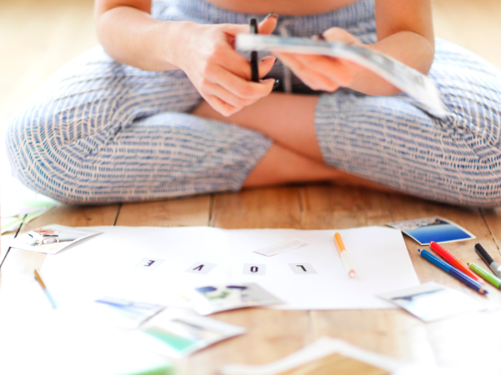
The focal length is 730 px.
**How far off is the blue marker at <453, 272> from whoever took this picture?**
825 millimeters

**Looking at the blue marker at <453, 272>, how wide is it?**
9 millimeters

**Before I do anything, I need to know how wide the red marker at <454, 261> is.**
10 millimeters

